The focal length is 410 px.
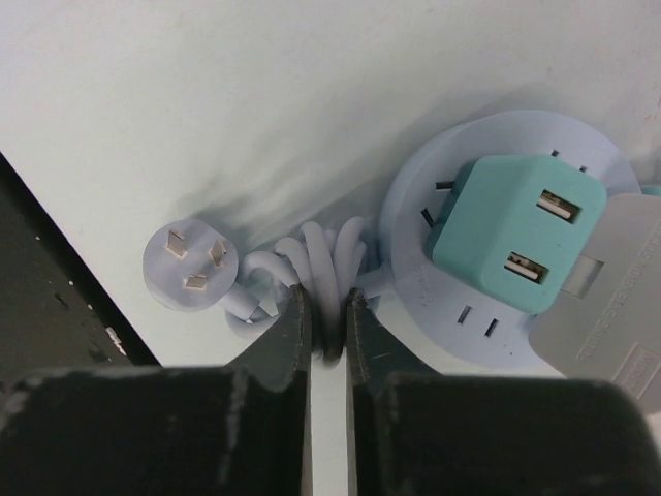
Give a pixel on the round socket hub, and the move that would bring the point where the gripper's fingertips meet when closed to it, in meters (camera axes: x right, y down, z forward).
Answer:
(412, 284), offset (0.031, -0.004, 0.007)

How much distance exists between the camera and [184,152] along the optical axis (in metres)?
0.178

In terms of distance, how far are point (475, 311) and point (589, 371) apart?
0.144ft

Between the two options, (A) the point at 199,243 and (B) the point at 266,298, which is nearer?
(A) the point at 199,243

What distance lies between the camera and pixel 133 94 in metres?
0.173

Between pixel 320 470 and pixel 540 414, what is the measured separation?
0.203 m

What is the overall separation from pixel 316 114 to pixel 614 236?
0.123m

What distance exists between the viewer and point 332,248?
0.500 feet

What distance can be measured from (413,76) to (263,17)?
0.068 metres

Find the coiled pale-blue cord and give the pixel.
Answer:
(322, 253)

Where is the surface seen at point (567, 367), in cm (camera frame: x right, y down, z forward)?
(7.8, 3.9, 13.5)

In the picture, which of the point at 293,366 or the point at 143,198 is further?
the point at 143,198

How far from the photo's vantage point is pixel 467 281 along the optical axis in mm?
119

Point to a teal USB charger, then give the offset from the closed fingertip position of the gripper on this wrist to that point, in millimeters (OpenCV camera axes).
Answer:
(516,233), offset (50, -22, -41)

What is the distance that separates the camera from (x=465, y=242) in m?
0.122

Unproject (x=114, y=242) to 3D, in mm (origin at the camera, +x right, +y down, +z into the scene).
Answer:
(-102, -4, 185)

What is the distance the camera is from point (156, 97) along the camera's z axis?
0.173m

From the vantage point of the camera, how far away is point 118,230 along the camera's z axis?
0.603 ft

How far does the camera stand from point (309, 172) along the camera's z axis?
179mm

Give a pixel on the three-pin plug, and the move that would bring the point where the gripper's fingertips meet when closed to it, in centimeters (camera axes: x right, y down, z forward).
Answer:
(192, 267), offset (-5.4, -1.0, 0.6)

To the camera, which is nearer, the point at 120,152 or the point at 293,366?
the point at 293,366
